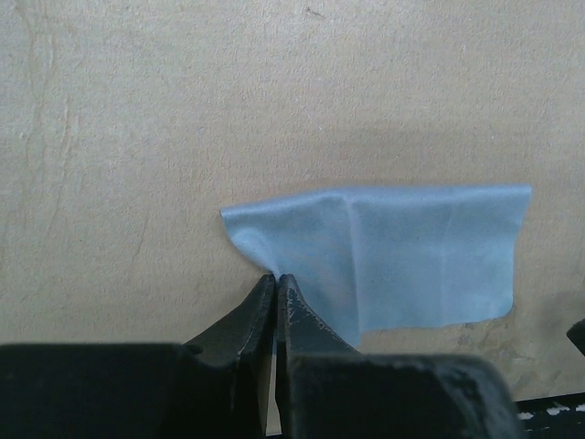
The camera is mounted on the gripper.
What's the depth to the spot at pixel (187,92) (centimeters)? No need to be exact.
14 cm
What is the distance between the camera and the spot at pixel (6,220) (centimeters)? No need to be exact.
13 cm
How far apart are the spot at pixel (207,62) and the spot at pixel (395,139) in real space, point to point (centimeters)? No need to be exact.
8 cm
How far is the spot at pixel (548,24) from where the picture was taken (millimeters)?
157 mm
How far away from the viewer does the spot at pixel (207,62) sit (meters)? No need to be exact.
0.13 m
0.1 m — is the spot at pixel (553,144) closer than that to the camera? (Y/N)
N
